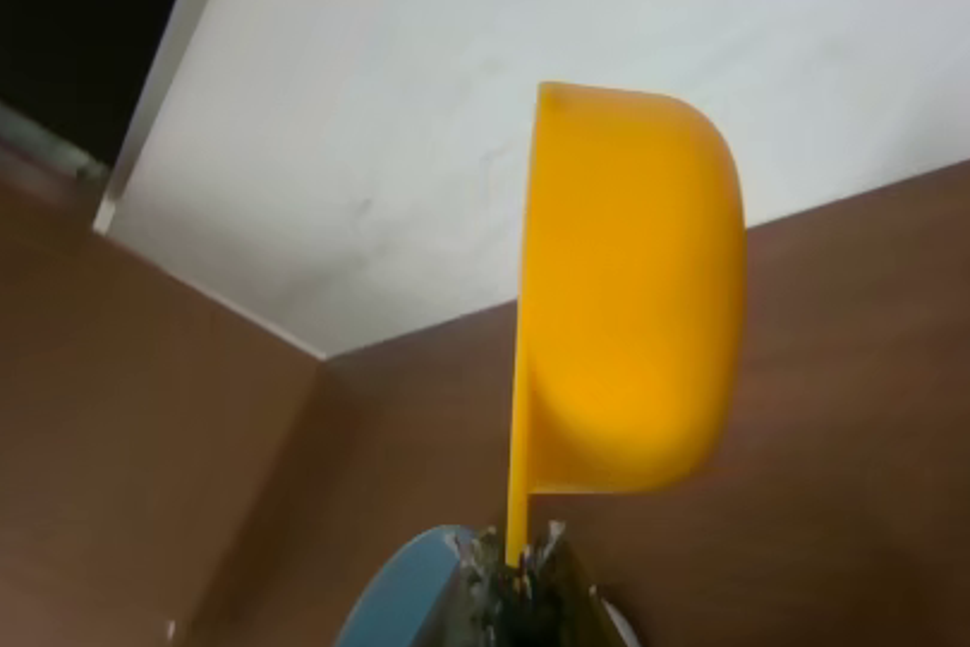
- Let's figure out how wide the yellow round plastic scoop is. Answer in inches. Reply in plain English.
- A gripper closing on the yellow round plastic scoop needs an opening of about 1.1 inches.
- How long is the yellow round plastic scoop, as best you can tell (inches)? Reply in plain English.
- The physical length of the yellow round plastic scoop comes to roughly 2.2 inches.
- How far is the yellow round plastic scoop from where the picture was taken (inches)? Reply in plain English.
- The estimated depth of the yellow round plastic scoop from the camera is 3.8 inches.
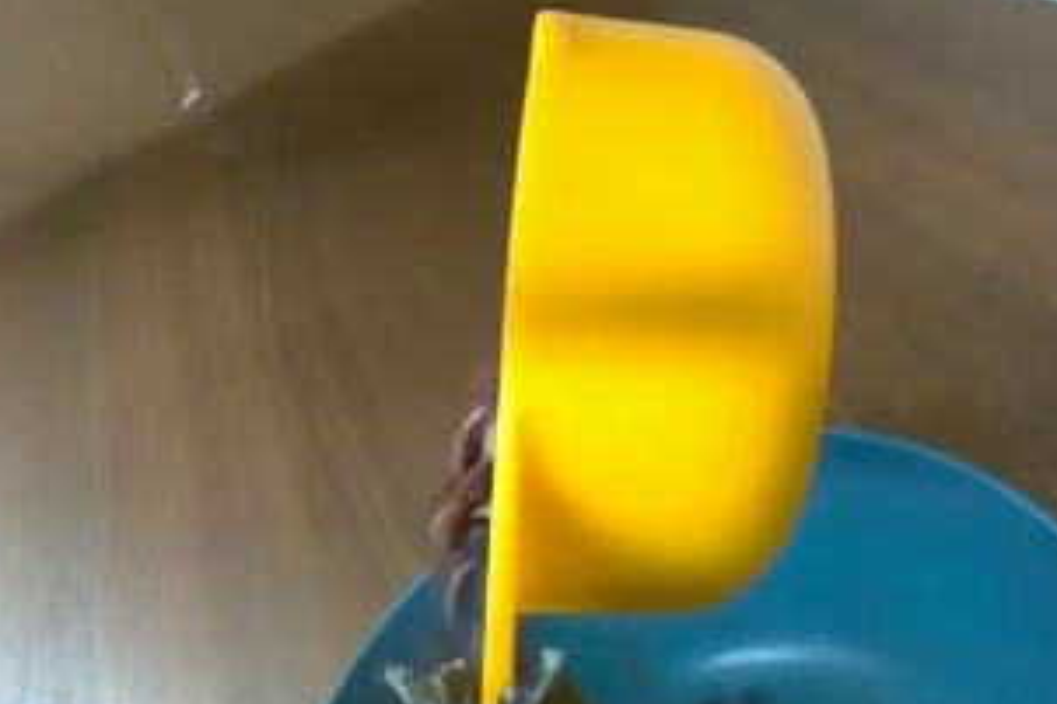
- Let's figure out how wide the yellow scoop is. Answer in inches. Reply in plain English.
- A gripper closing on the yellow scoop needs an opening of about 1.1 inches.
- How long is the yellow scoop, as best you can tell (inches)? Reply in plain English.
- The physical length of the yellow scoop comes to roughly 2.2 inches.
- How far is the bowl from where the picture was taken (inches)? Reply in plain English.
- The estimated depth of the bowl from the camera is 9.9 inches.
